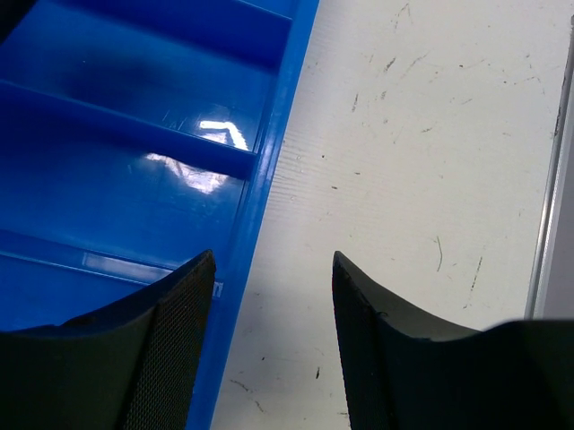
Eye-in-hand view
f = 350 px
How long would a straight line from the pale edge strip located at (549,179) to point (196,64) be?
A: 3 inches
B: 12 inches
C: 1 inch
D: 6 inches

B: 12 inches

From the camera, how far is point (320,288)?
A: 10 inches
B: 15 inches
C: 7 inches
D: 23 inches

A: 10 inches

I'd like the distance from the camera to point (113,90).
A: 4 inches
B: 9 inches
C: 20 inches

B: 9 inches

